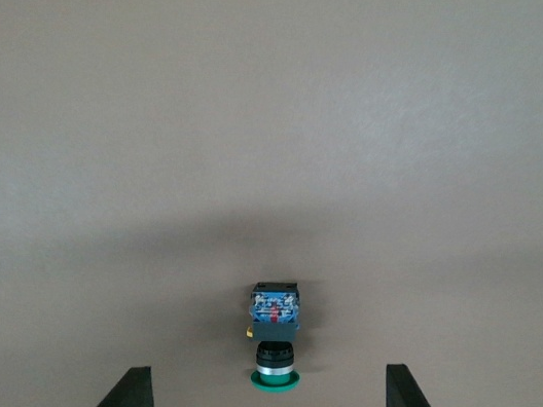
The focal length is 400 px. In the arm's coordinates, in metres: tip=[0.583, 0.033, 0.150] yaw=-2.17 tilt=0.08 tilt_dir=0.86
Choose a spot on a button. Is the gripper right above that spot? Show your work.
Button: pixel (274, 339)
Where the gripper would land: (293, 287)
Error right in the image ≈ -0.014 m
Error up in the image ≈ -0.038 m
Image right, in the arm's axes = (cos(yaw), sin(yaw)) = (cos(-2.17), sin(-2.17)) = (-0.564, -0.826)
Image up, in the arm's axes = (-sin(yaw), cos(yaw)) = (0.826, -0.564)
Move = error right × image right + error up × image up = -0.014 × (-0.564, -0.826) + (-0.038) × (0.826, -0.564) = (-0.023, 0.033) m
Goal = tip + move = (0.583, 0.033) + (-0.023, 0.033) = (0.560, 0.066) m
Distance to move = √((-0.023)² + 0.033²) = 0.040 m
Lined up (within 0.02 m)? 0.040 ≥ 0.02, so no
